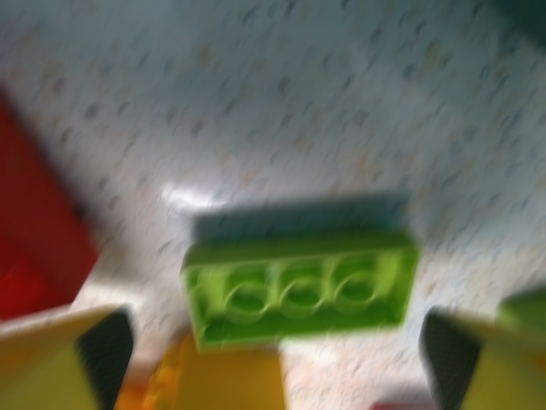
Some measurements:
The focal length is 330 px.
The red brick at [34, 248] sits 7.0 centimetres from the camera.
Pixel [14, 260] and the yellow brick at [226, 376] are 7.1 centimetres apart.
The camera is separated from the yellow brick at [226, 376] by 10.8 centimetres.
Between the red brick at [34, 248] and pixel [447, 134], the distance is 10.3 centimetres.
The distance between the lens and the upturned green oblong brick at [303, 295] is 10.0 centimetres.
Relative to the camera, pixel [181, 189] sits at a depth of 8.9 centimetres.
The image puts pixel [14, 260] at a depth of 6.8 centimetres.
